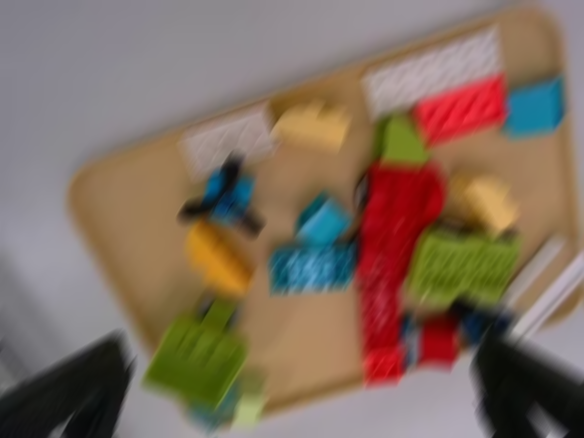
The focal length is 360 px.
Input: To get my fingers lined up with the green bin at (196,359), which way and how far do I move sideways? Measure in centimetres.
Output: 8.8 centimetres left
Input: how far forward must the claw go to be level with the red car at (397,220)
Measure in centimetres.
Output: 17.2 centimetres
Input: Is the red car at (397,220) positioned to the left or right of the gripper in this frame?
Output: right
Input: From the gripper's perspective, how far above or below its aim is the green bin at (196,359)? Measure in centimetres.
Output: 16.4 centimetres down
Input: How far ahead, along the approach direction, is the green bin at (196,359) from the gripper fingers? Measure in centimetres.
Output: 14.9 centimetres
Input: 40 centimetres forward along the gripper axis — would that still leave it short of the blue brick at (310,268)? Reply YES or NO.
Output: NO
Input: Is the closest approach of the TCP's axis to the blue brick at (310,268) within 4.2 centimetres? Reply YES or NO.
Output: NO
